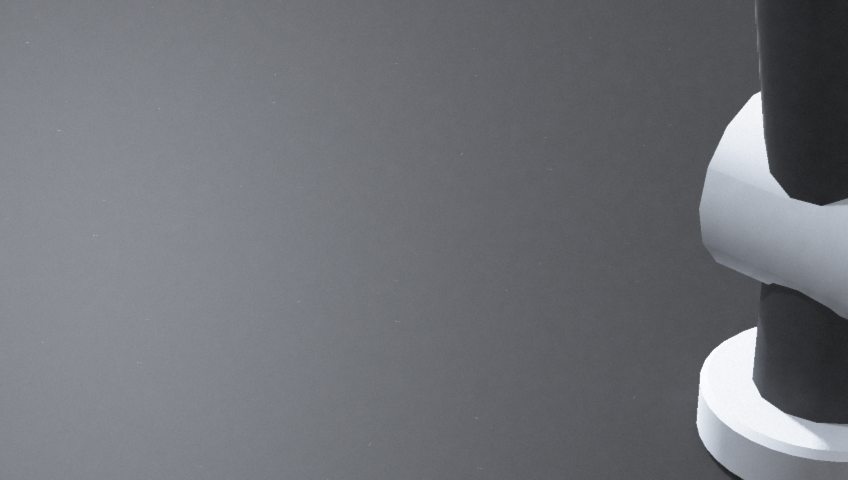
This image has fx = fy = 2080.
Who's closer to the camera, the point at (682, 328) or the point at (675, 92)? The point at (682, 328).
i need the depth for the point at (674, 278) I'd say 1.32 meters.
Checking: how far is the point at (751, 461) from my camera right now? I'd say 1.12 meters.
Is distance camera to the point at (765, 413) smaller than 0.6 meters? no
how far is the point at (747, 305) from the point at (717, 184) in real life It comes to 0.22 meters.
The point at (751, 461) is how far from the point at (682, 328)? My estimate is 0.16 meters.
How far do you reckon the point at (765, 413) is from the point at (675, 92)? Estimated: 0.47 meters.
